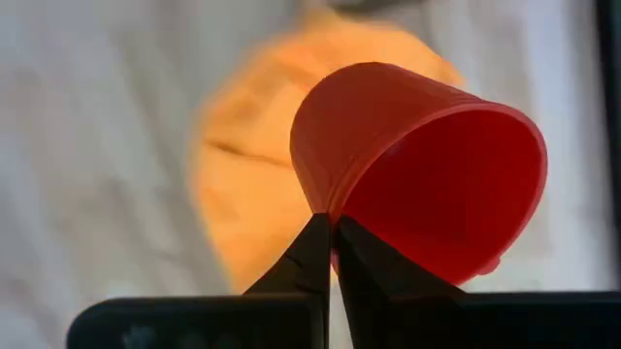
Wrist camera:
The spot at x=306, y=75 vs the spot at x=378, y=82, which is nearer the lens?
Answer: spot at x=378, y=82
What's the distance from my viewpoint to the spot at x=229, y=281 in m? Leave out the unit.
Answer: 0.337
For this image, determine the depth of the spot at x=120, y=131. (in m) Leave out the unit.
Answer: 0.309
